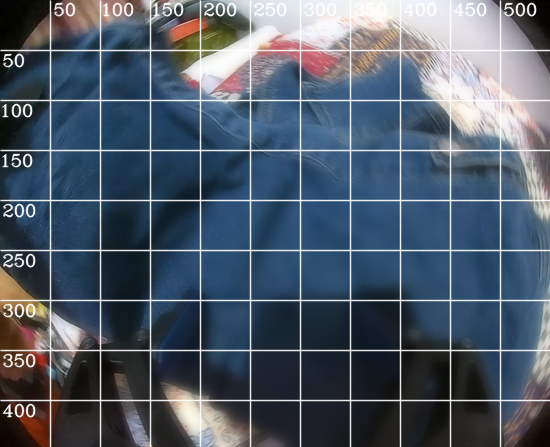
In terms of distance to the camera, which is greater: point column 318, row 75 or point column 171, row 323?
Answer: point column 318, row 75
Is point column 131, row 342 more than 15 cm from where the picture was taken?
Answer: No
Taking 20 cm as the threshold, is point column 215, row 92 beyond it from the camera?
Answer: Yes
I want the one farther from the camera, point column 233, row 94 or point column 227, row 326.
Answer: point column 233, row 94
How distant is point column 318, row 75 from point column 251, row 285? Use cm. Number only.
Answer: 35.4
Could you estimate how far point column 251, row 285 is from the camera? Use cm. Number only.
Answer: 11.4
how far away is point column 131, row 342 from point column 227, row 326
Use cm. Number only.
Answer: 5.4
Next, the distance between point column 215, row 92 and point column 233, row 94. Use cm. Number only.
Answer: 11.1
